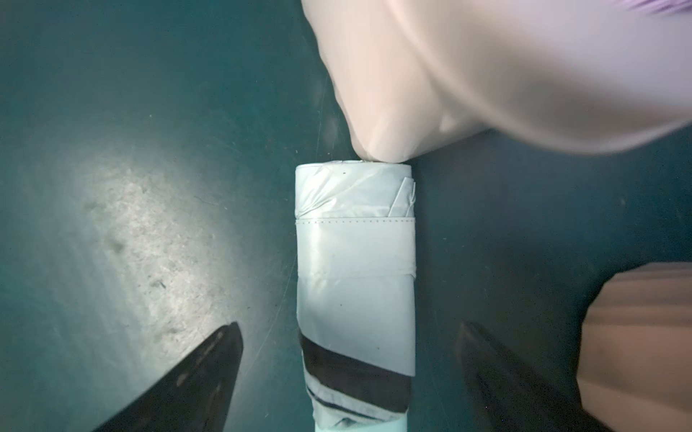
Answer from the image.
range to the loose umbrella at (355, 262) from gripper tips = 4.4 cm.
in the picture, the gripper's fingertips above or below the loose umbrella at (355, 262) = Below.
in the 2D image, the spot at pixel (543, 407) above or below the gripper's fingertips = Below.
